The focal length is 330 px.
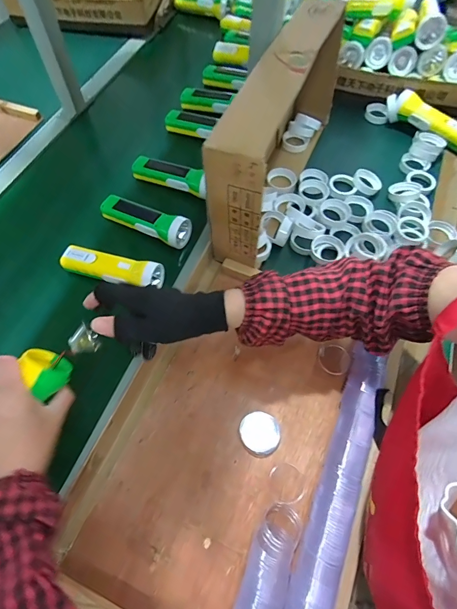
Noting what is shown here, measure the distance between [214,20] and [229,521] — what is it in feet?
4.200

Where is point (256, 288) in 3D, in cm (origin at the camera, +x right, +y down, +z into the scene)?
(2.9, -1.6, 35.7)

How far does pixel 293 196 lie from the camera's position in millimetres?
619

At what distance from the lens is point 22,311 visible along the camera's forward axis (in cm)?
57.2

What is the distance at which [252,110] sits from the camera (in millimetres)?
593

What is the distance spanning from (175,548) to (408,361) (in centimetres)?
39.7

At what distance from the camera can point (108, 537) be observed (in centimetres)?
36.5

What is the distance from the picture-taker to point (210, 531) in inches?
14.83

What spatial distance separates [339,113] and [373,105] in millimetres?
78

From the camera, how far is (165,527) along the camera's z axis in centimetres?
37.6

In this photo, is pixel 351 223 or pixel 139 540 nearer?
pixel 139 540

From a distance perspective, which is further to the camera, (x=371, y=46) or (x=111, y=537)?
(x=371, y=46)

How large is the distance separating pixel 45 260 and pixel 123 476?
42.0 cm

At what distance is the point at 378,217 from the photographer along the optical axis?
59.9 centimetres

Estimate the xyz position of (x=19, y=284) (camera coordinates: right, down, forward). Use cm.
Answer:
(-37.2, -3.4, 57.3)

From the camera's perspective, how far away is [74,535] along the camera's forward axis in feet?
1.180

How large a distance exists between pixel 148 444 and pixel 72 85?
0.768 m

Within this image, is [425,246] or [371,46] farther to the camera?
[371,46]

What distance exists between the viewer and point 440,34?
2.169 feet

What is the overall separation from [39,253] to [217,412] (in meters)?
0.461

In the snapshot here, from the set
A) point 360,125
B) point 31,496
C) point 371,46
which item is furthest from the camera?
point 360,125

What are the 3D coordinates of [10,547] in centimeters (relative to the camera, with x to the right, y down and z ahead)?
(-16.6, 18.6, 23.6)

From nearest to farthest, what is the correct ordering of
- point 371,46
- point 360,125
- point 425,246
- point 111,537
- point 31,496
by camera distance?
point 31,496 → point 111,537 → point 425,246 → point 371,46 → point 360,125
